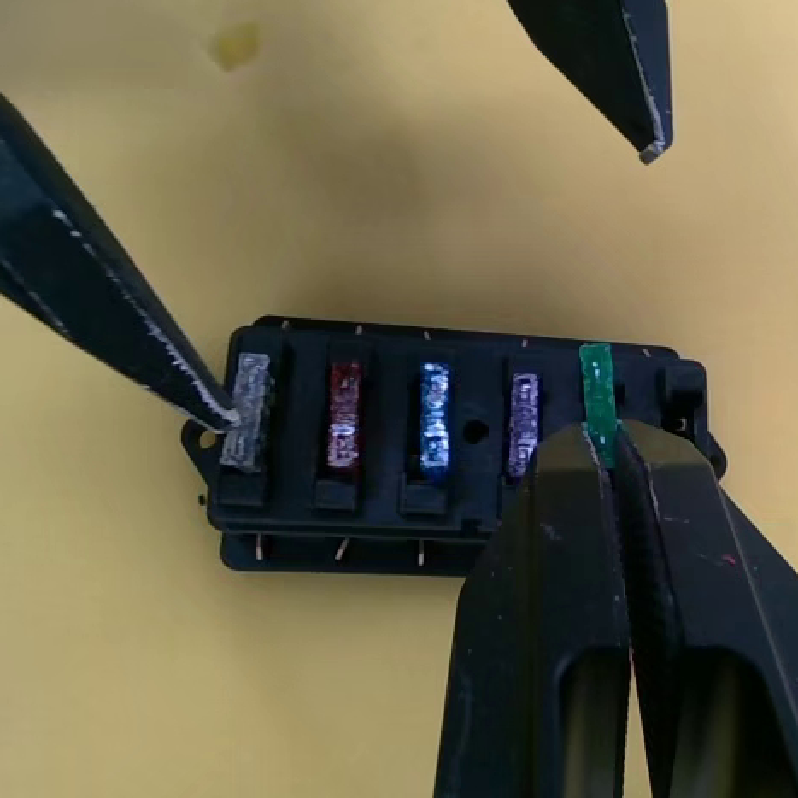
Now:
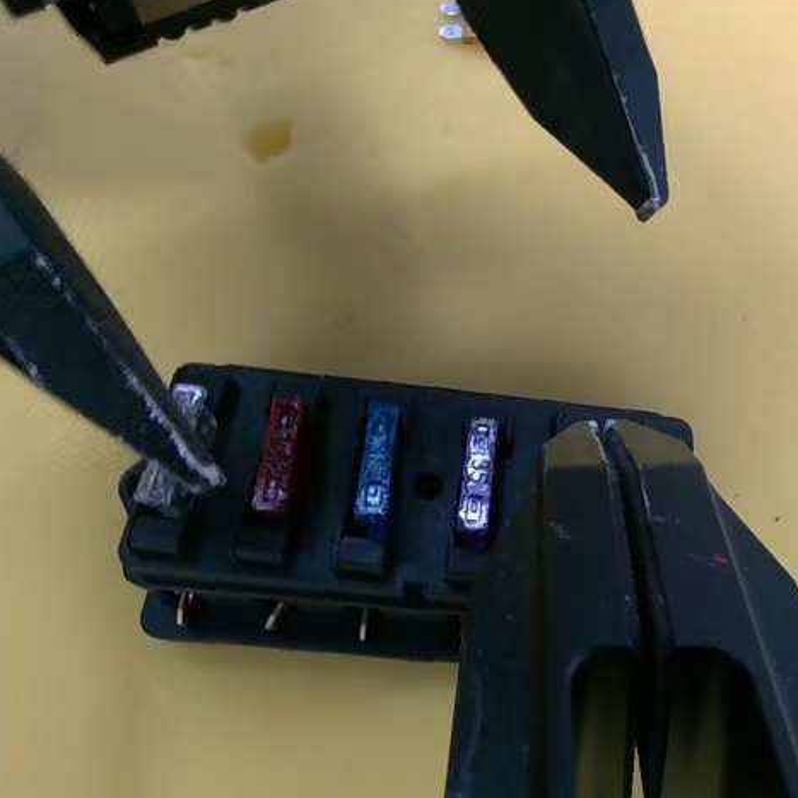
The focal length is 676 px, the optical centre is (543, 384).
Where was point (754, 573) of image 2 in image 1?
on the gripper
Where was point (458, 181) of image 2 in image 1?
[448, 106]
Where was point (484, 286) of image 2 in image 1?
[473, 218]
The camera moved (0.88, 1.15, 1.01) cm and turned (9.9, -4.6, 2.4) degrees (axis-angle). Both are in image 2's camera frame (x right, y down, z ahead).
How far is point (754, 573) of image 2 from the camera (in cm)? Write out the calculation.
Match in image 1: it moves with the camera, so can't triangulate
Estimated depth ≈ 6.5 cm
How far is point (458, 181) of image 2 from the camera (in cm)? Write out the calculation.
Match in image 1: (448, 106)
Lens distortion: small
With the camera's turn undone = (448, 106) rotated by (-9.9, 4.6, -2.4) degrees = (498, 239)
Shift in y = 239 - 181 = 58 px
Pixels from centre = 239 - 384 = -145 px
Depth = (focal length * move down - pixels from centre * move ahead) / shift = (676 * 1.15 - (-145) * 1.01) / 58 = (777.4 - (-146.45)) / 58 = 923.85 / 58 = 15.9 cm
